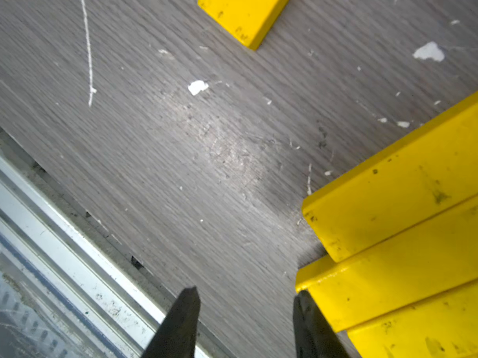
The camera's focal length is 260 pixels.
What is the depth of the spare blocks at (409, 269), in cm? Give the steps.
Actual size ≈ 3.0 cm
Endpoints: (396, 235), (422, 299)
Size in the image = sqrt((422 - 396)^2 + (299 - 235)^2) = 69 px
Depth = focal length * actual size / size in the image = 260 * 3.0 / 69 = 11.3 cm
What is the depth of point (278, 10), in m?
0.111
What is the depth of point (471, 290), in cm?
11.0
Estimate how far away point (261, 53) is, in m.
0.125
